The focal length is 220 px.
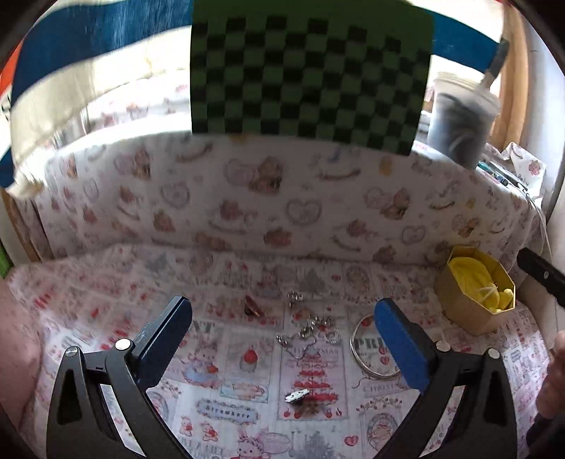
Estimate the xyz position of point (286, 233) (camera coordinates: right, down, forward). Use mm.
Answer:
(5, -3, 225)

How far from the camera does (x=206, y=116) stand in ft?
0.434

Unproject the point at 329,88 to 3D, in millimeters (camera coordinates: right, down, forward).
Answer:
(32, -97, 117)

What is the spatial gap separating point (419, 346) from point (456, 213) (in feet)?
0.702

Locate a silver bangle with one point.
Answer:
(371,353)

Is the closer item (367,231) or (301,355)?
(301,355)

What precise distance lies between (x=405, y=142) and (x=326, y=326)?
0.552 feet

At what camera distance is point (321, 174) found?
18.2 cm

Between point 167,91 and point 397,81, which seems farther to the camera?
point 167,91

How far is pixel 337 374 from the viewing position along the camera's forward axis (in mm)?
143

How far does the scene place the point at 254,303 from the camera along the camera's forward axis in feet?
0.628

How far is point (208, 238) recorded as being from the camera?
0.232m

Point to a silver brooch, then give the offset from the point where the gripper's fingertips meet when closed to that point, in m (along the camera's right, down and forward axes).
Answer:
(297, 395), offset (0.011, 0.077, -0.010)

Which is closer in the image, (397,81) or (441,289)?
(397,81)

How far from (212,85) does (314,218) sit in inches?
5.93

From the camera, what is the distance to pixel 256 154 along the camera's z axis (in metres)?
0.172

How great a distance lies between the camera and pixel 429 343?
0.063m

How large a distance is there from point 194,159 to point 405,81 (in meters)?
0.184

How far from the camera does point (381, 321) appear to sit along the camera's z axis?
0.093 meters
